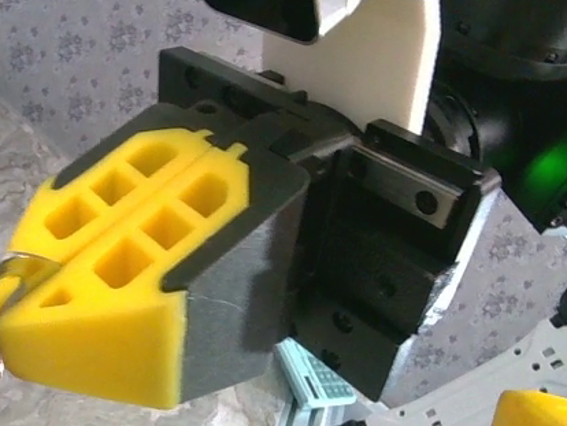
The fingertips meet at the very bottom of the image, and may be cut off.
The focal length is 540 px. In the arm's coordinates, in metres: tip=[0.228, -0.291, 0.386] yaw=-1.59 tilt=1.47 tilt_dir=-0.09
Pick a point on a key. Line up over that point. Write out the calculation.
Key: pixel (17, 280)
Where the gripper would land: below the picture
Offset right in the picture ≈ -0.043 m
Offset up in the picture ≈ 0.025 m
Picture right, in the arm's axes = (cos(yaw), sin(yaw)) = (cos(-1.59), sin(-1.59)) = (-0.019, -1.000)
Picture up, in the arm's axes = (-sin(yaw), cos(yaw)) = (1.000, -0.019)
Move = offset right × picture right + offset up × picture up = -0.043 × (-0.019, -1.000) + 0.025 × (1.000, -0.019) = (0.026, 0.043) m
Goal = tip + move = (0.228, -0.291) + (0.026, 0.043) = (0.254, -0.248) m
Distance to move = √(0.026² + 0.043²) = 0.050 m
Lined up before moving (within 0.02 m)? 0.050 ≥ 0.02, so no
